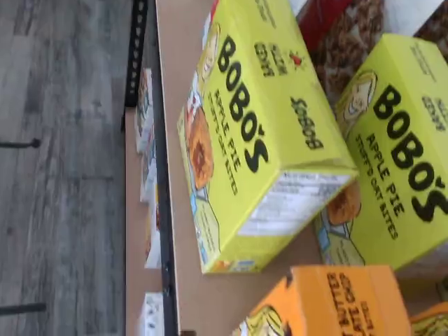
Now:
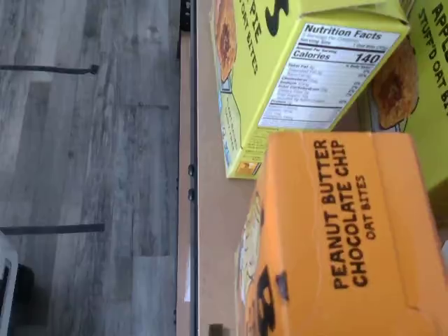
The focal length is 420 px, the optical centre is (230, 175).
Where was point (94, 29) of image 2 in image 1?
[36, 104]
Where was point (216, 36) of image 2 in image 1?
[188, 147]
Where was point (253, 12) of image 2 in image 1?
[231, 146]
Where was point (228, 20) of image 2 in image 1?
[203, 141]
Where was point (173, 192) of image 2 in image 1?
[120, 265]
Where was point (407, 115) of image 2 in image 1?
[353, 217]
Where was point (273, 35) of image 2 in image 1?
[253, 172]
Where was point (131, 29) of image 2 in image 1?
[74, 104]
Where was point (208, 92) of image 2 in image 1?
[180, 193]
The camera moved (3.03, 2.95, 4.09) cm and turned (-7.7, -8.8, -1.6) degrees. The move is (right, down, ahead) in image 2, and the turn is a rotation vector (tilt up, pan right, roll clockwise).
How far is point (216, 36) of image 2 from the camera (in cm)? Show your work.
In image 1: (188, 147)
Lens distortion: small
Corrected for the turn = (188, 147) rotated by (7.7, 8.8, 1.6) degrees = (254, 89)
Parallax in y = 89 - 36 = 53 px
Pixels from centre = 89 - 175 = -86 px
Depth = (focal length × move down - pixels from centre × move ahead) / parallax = (420 × 2.95 - (-86) × 4.09) / 53 = (1239 - (-351.74)) / 53 = 1590.74 / 53 = 30.0 cm
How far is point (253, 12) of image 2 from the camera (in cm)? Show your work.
In image 1: (231, 146)
Lens distortion: small
Corrected for the turn = (231, 146) rotated by (7.7, 8.8, 1.6) degrees = (298, 89)
Parallax in y = 89 - 12 = 77 px
Pixels from centre = 89 - 175 = -86 px
Depth = (focal length × move down - pixels from centre × move ahead) / parallax = (420 × 2.95 - (-86) × 4.09) / 77 = (1239 - (-351.74)) / 77 = 1590.74 / 77 = 20.7 cm
